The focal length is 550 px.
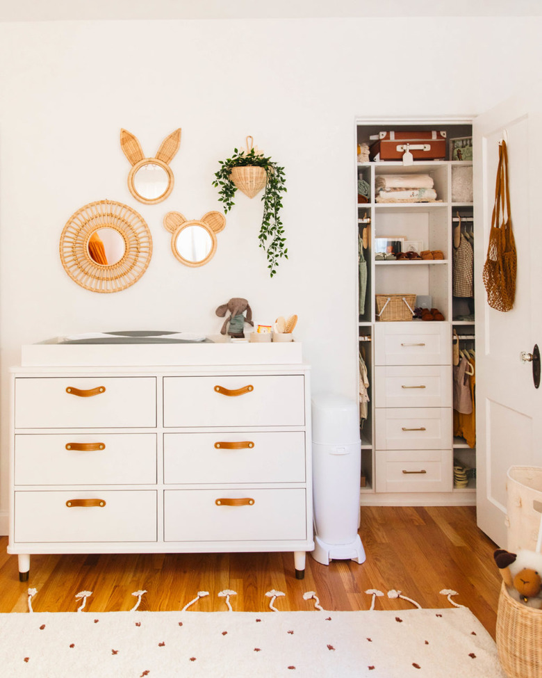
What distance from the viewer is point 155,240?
283 centimetres

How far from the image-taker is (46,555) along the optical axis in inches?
101

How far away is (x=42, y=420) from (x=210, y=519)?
2.64ft

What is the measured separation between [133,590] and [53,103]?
2344 mm

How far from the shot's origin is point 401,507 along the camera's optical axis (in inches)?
123

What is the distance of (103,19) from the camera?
2.77 m

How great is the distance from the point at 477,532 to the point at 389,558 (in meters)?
0.57

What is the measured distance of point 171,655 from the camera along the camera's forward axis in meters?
1.81

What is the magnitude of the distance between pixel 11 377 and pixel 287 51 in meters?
2.07

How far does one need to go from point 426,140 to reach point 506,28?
2.14 ft

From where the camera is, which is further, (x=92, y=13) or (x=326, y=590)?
(x=92, y=13)

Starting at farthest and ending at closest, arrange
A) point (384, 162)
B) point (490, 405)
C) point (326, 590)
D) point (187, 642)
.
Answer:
1. point (384, 162)
2. point (490, 405)
3. point (326, 590)
4. point (187, 642)

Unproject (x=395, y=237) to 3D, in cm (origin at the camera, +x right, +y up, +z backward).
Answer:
(79, 64, -349)

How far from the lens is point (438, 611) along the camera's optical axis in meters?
2.02

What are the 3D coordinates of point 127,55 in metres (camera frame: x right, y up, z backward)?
(-0.73, 1.44, -2.79)

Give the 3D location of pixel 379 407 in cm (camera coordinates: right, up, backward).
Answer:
(62, -39, -317)

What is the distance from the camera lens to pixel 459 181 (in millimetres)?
3246

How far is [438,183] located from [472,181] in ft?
0.67

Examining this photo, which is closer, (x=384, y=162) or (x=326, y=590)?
(x=326, y=590)

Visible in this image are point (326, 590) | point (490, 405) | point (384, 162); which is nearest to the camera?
point (326, 590)

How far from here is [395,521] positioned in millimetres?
2924

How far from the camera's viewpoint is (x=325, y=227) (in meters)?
2.86

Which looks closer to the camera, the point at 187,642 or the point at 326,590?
the point at 187,642
